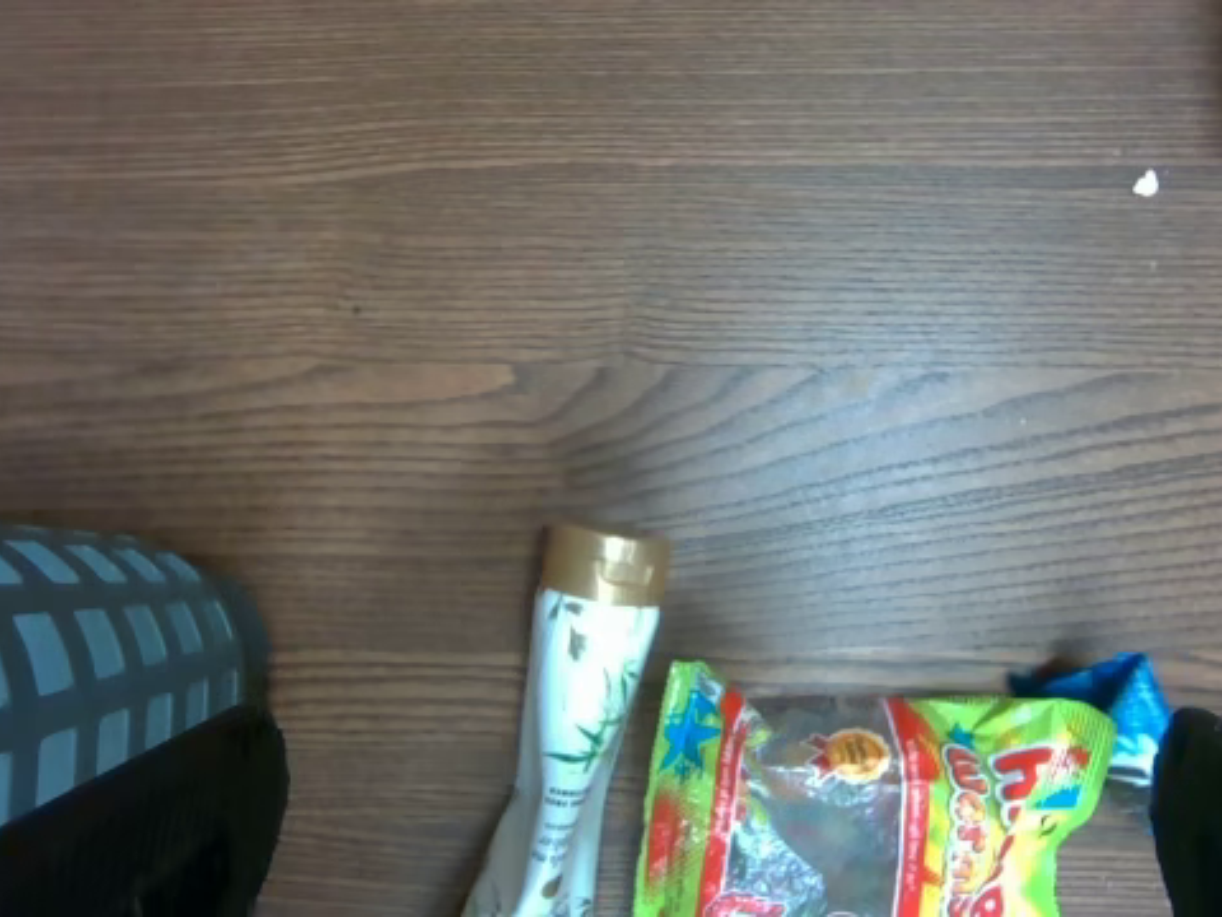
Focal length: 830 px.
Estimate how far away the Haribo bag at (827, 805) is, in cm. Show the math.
Actual size ≈ 16.4 cm
Opposite edges: (649, 787), (1072, 830)
Size in the image = √((1072 - 649)² + (830 - 787)²) = 425 px
Distance from the camera = focal length × actual size / size in the image = 830 × 16.4 / 425 = 32.0 cm
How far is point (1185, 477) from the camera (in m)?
0.36
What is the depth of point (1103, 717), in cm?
30.7
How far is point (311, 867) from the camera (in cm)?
34.2
